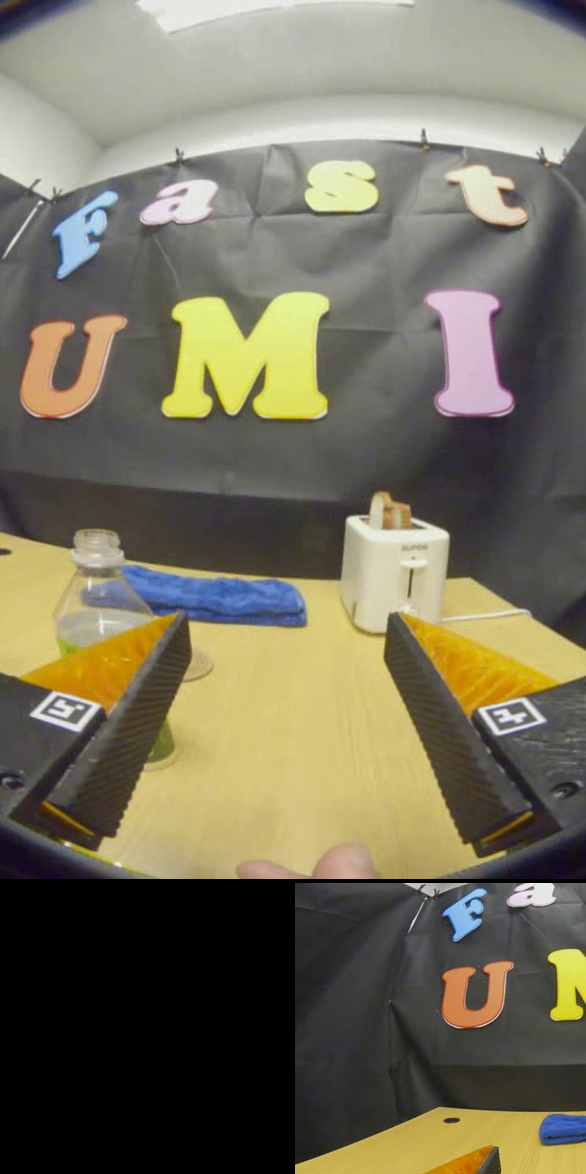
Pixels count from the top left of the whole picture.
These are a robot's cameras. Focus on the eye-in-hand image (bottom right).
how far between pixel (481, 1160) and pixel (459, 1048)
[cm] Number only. 70.0
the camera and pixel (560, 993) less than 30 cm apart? No
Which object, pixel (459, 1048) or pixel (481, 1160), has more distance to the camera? pixel (459, 1048)
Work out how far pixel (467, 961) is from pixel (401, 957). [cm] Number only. 38.0
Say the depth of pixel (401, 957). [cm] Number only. 109.1
